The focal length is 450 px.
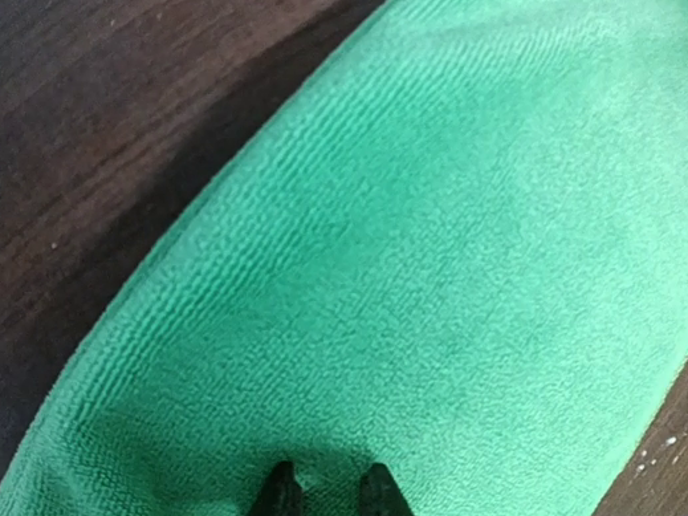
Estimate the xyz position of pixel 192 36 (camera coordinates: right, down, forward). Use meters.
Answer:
(-0.033, -0.049, 0.086)

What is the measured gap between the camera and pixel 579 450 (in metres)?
0.116

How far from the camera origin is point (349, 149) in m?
0.082

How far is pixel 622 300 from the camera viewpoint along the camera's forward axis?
4.52 inches

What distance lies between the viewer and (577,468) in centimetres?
11.7

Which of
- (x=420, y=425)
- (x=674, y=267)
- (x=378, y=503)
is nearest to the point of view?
(x=378, y=503)

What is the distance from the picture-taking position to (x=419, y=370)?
97 millimetres

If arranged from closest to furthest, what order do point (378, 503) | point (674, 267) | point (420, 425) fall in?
point (378, 503) < point (420, 425) < point (674, 267)

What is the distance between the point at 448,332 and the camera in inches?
3.87

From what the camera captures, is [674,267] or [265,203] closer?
[265,203]

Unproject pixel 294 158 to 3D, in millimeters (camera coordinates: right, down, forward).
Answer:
(-9, -18, 78)

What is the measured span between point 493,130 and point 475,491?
0.298 feet

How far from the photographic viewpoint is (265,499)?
0.247ft

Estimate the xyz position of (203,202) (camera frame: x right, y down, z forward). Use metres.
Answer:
(-0.026, -0.010, 0.078)

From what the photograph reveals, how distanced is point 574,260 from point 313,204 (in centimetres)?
7.2

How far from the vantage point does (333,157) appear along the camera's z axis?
81 mm

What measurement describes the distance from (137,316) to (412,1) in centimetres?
8.4

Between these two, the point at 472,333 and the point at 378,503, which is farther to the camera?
the point at 472,333

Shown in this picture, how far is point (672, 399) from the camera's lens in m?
0.149

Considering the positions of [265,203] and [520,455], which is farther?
[520,455]

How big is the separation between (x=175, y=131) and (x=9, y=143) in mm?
39

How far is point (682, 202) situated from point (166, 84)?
156 mm
